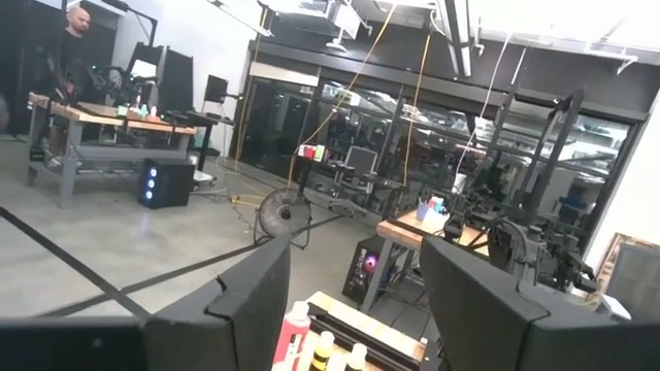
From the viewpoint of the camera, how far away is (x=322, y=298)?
97.2cm

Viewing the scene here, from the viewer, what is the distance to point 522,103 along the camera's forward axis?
4.13 metres

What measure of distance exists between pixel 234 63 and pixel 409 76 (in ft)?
8.53

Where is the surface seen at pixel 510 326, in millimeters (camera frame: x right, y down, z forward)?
(35, 27, 64)

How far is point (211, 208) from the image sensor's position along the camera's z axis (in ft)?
12.74

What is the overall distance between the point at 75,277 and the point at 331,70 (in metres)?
4.12

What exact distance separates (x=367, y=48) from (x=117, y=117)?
3.40 m

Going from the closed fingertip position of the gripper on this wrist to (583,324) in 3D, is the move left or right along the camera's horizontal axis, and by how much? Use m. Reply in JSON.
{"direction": "right", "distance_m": 0.032}

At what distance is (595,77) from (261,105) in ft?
14.74

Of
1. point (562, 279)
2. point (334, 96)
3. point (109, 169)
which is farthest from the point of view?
point (334, 96)

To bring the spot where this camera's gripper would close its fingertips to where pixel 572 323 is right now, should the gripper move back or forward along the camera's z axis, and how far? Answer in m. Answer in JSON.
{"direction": "back", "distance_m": 0.053}

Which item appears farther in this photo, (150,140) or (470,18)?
(150,140)

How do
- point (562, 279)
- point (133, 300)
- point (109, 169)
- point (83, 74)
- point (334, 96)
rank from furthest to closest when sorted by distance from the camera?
point (334, 96) → point (109, 169) → point (83, 74) → point (133, 300) → point (562, 279)

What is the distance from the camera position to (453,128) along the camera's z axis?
4.58 metres

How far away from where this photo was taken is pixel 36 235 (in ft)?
7.77

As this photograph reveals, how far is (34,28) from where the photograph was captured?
10.308ft

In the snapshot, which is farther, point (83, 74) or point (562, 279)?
point (83, 74)

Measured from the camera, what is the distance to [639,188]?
3481 millimetres

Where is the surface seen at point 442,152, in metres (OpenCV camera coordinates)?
(1.539, -0.511, 4.634)

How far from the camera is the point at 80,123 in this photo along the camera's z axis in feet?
9.16

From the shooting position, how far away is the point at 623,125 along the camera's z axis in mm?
3736

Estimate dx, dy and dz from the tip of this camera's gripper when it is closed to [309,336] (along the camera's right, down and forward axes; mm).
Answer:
(-64, 337, 693)

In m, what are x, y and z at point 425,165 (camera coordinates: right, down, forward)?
(1.314, -0.329, 4.709)

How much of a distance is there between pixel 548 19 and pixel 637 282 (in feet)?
9.05

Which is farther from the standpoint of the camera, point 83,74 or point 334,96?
point 334,96

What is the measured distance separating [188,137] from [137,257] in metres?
1.64

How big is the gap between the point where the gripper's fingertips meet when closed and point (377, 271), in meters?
2.04
